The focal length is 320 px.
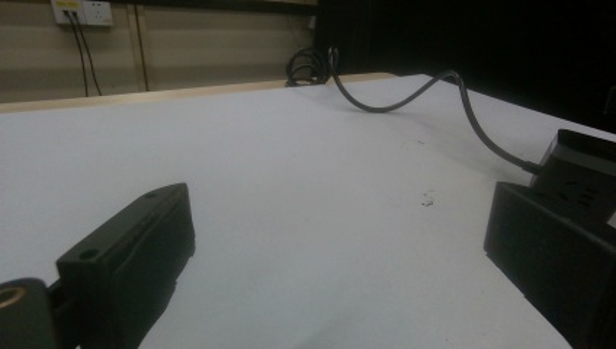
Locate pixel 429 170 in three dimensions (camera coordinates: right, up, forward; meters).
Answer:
(0.124, 0.003, 0.318)

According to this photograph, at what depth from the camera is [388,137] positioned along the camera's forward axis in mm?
377

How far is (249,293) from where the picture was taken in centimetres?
17.4

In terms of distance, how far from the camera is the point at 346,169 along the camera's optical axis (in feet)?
0.99

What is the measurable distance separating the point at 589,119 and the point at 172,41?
1.47 metres

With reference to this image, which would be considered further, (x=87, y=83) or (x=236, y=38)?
(x=236, y=38)

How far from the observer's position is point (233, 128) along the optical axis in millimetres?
349

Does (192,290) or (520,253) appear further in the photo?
(192,290)

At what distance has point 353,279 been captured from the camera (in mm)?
190

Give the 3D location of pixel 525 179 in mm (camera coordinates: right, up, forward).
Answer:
(228, -6, 325)

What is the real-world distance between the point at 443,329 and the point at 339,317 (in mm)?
57

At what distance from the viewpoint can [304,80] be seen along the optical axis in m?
0.56

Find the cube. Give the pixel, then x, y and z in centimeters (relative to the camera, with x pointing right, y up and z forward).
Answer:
(580,165), at (22.0, 0.7, 25.1)

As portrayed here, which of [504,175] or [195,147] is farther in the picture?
[504,175]

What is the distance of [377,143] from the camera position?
0.36 meters

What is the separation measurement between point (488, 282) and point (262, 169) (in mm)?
193

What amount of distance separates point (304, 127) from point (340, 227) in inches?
6.89

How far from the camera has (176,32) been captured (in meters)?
1.36
